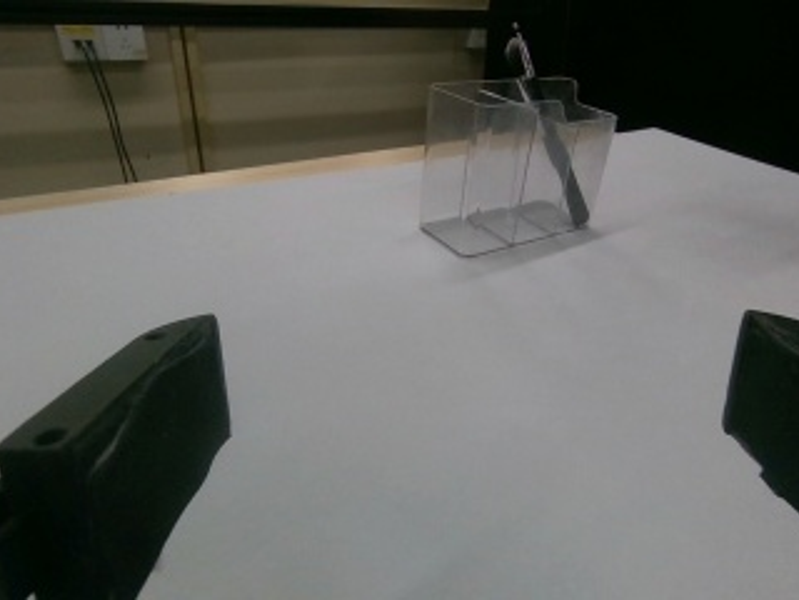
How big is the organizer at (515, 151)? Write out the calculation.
Actual span ≈ 12.9 cm
Opposite edges: (425, 166), (602, 166)
Apparent span = 602 − 425 = 177 px
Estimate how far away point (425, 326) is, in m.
0.295
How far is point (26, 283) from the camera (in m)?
0.299
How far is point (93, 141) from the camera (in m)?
1.284
